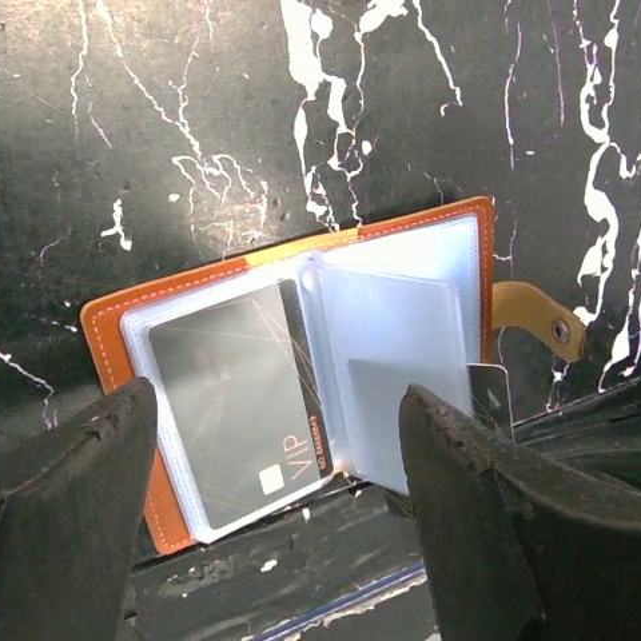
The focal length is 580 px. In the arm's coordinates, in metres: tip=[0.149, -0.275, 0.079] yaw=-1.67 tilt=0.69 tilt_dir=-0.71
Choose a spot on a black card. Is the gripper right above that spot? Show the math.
Black card: at (230, 350)
Going straight down, the gripper lands at: (213, 335)
Offset right in the picture ≈ 0.006 m
Offset up in the picture ≈ -0.006 m
Picture right, in the arm's axes = (cos(yaw), sin(yaw)) = (cos(-1.67), sin(-1.67)) = (-0.099, -0.995)
Picture up, in the arm's axes = (-sin(yaw), cos(yaw)) = (0.995, -0.099)
Move = offset right · picture right + offset up · picture up = 0.006 · (-0.099, -0.995) + (-0.006) · (0.995, -0.099) = (-0.007, -0.005) m
Goal = tip + move = (0.149, -0.275) + (-0.007, -0.005) = (0.142, -0.280) m
Length of the move = √((-0.007)² + (-0.005)²) = 0.009 m
Lined up (within 0.02 m)? 0.009 < 0.02, so yes
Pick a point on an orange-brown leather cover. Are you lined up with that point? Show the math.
Orange-brown leather cover: at (104, 310)
Going straight down, the gripper lands at: (213, 335)
Offset right in the picture ≈ -0.033 m
Offset up in the picture ≈ 0.012 m
Picture right, in the arm's axes = (cos(yaw), sin(yaw)) = (cos(-1.67), sin(-1.67)) = (-0.099, -0.995)
Picture up, in the arm's axes = (-sin(yaw), cos(yaw)) = (0.995, -0.099)
Move = offset right · picture right + offset up · picture up = -0.033 · (-0.099, -0.995) + 0.012 · (0.995, -0.099) = (0.015, 0.032) m
Goal = tip + move = (0.149, -0.275) + (0.015, 0.032) = (0.164, -0.243) m
Length of the move = √(0.015² + 0.032²) = 0.035 m
Lined up (within 0.02 m)? 0.035 ≥ 0.02, so no
